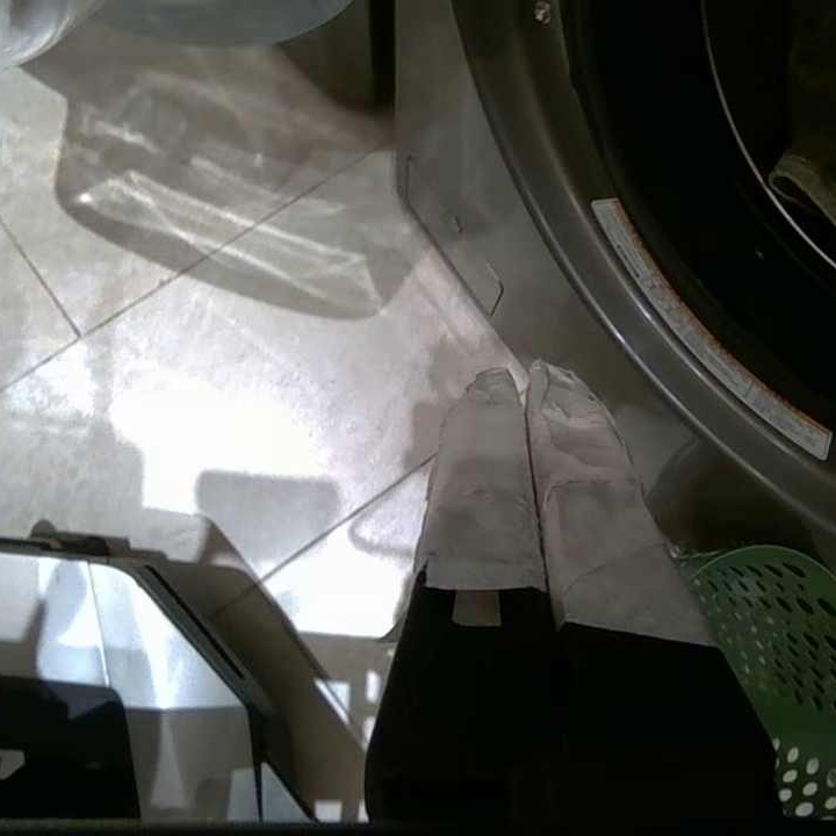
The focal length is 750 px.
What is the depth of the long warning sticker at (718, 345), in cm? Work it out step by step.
Real size ~ 23.8 cm
Endpoints: (592, 210), (823, 458)
Size in pixels = sqrt((823 - 592)**2 + (458 - 210)**2) = 339 px
Depth = focal length * real size / size in pixels = 750 * 23.8 / 339 = 52.7 cm
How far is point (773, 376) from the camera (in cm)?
48.7
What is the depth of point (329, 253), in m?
0.863
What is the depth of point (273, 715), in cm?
60.7
